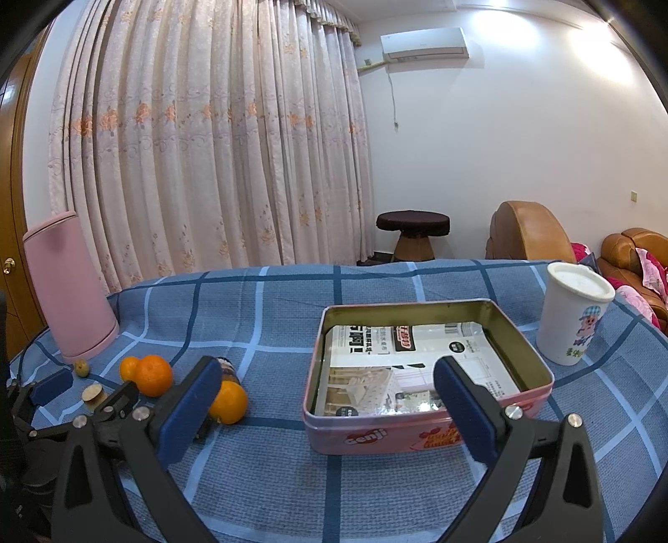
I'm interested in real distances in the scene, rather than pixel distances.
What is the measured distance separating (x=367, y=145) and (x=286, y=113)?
109.7 cm

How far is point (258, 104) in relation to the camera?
3.742 ft

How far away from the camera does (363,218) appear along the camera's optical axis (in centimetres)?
236.2

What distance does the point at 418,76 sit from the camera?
5.478 ft

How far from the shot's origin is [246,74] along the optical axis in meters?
0.973

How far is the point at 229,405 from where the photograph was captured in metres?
0.184

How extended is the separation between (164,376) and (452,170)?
2.485 meters

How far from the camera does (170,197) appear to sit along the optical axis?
92.7 centimetres

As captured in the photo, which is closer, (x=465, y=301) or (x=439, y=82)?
(x=465, y=301)

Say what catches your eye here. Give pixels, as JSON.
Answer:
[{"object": "white cup", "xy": [574, 313]}, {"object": "pink tin", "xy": [430, 372]}]

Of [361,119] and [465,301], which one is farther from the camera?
[361,119]

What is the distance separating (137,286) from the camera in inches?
14.60

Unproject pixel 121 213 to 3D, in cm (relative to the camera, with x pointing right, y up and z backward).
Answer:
(-79.1, 28.3, -72.7)

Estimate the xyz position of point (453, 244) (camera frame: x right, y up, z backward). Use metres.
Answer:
(1.252, 0.405, -2.272)

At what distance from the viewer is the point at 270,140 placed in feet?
4.181

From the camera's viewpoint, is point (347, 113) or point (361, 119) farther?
point (361, 119)

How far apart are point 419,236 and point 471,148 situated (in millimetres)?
1009

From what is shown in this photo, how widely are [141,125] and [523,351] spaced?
4.173 feet
